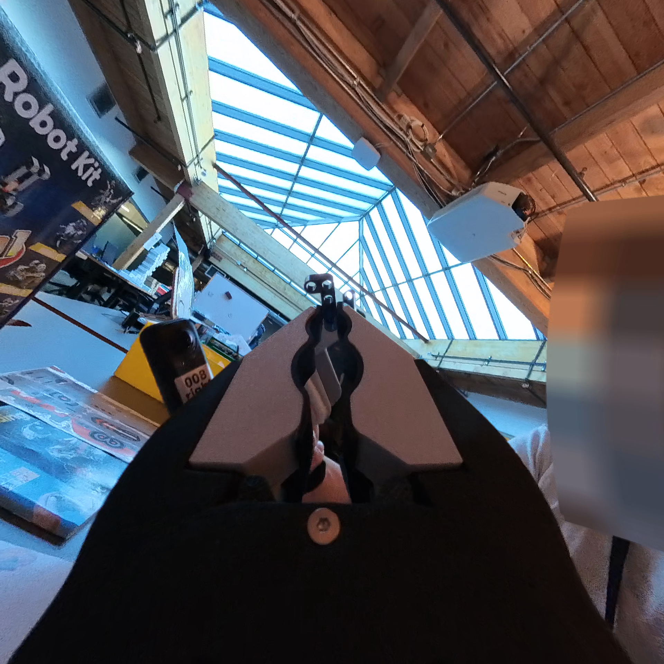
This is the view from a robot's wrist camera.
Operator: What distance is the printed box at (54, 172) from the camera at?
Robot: 0.20 meters
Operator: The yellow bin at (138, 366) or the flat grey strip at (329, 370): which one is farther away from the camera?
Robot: the yellow bin
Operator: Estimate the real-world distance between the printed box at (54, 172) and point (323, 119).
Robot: 5.77 meters
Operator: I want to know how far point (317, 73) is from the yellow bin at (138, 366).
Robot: 2.77 meters
